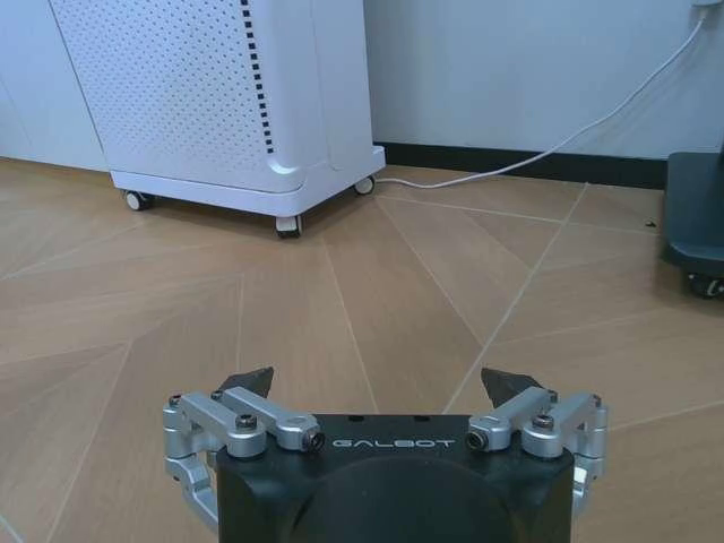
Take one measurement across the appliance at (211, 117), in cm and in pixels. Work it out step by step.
Physical span ≈ 61.7 cm
Edge pixels: (89, 117), (369, 117)
Apparent span = 369 - 89 = 280 px
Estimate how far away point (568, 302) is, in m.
0.57
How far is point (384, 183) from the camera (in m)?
1.06
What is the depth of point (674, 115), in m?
0.82
